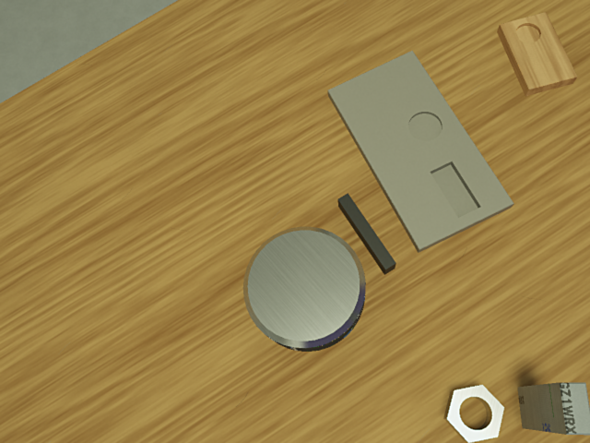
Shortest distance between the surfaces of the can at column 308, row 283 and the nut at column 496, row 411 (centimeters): 7.7 cm
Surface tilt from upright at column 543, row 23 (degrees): 89 deg
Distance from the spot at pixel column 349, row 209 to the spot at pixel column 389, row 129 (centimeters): 7.7 cm
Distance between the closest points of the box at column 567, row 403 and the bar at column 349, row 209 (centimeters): 11.4 cm
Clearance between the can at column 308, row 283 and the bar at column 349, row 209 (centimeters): 1.3 cm
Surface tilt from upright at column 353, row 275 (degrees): 89 deg
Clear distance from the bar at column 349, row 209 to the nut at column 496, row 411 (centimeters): 9.1 cm
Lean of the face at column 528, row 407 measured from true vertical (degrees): 0 deg
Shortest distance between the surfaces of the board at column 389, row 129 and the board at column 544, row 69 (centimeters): 6.0 cm
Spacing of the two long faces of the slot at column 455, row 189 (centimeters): 1.9 cm
